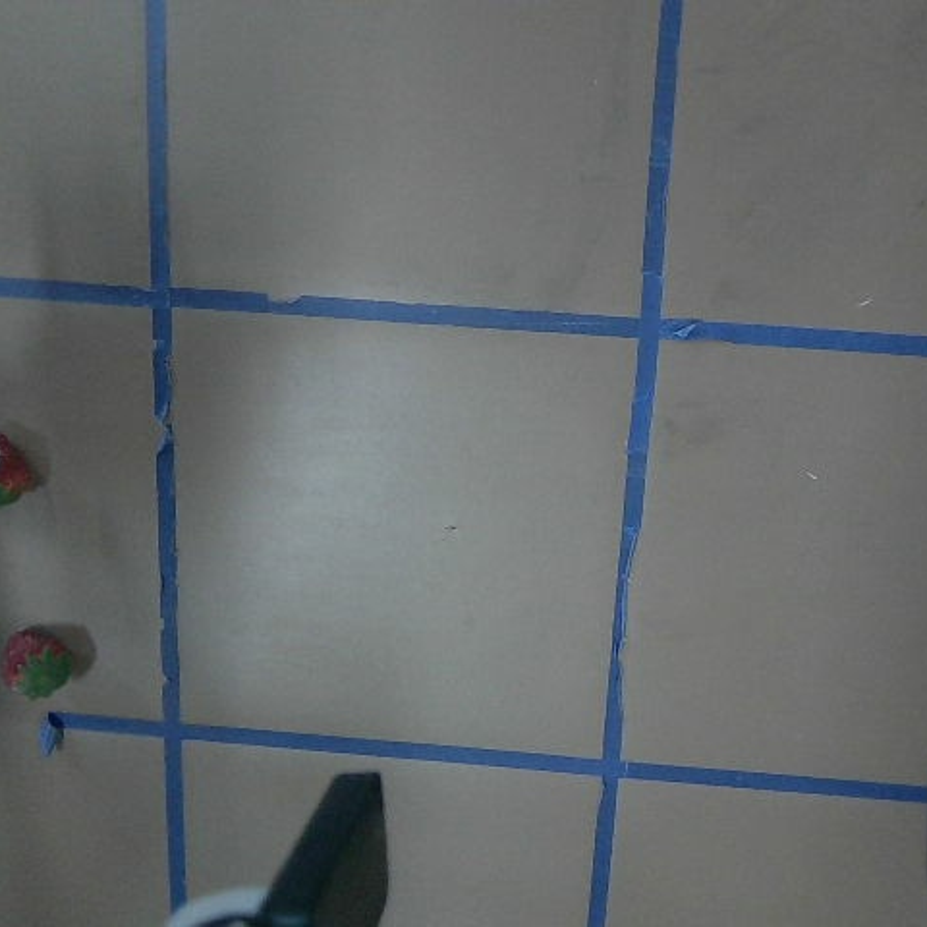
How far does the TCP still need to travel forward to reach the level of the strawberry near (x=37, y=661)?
29.9 centimeters
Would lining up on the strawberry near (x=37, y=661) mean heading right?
No
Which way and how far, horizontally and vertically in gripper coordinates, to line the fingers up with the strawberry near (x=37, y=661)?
30.2 centimeters left / 7.7 centimeters down
